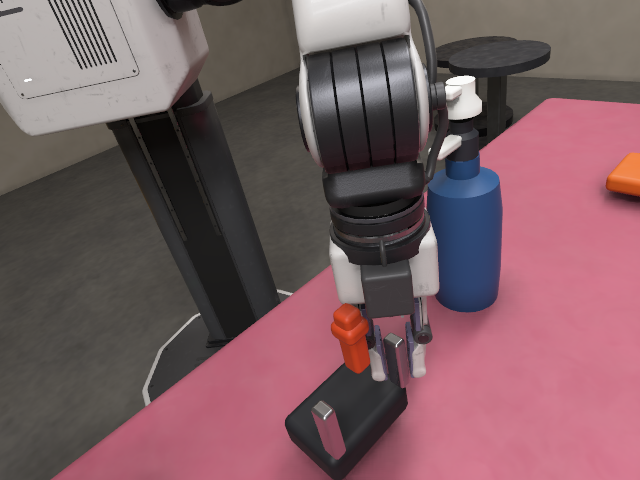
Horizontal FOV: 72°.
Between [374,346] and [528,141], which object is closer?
[374,346]

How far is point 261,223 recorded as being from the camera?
233.4cm

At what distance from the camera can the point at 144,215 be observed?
8.865 ft

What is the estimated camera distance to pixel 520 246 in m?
0.599

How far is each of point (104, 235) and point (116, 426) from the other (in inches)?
56.83

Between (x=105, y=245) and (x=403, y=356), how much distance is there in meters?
2.473

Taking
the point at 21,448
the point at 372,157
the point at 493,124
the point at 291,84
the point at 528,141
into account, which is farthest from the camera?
the point at 291,84

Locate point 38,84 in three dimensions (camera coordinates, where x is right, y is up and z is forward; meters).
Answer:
(-0.433, 0.239, 0.680)

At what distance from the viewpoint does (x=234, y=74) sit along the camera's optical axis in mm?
4623

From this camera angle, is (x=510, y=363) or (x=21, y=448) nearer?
(x=510, y=363)

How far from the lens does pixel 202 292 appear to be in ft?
3.857

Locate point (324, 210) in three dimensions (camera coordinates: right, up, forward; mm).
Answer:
(24, 154, 2313)

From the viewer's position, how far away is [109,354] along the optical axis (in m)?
1.730

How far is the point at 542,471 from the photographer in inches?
14.31

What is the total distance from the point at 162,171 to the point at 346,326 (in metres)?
0.797

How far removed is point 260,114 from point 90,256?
6.796 feet

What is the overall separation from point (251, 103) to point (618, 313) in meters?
4.180

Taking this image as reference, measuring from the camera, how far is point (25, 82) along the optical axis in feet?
2.225

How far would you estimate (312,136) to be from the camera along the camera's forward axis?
244mm

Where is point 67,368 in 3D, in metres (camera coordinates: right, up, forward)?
(-0.977, -0.497, 1.712)

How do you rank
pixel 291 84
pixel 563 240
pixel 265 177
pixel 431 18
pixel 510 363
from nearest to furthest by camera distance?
pixel 510 363, pixel 563 240, pixel 265 177, pixel 431 18, pixel 291 84

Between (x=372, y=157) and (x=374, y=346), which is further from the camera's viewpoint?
(x=374, y=346)

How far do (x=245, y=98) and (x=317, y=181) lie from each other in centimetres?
229.5
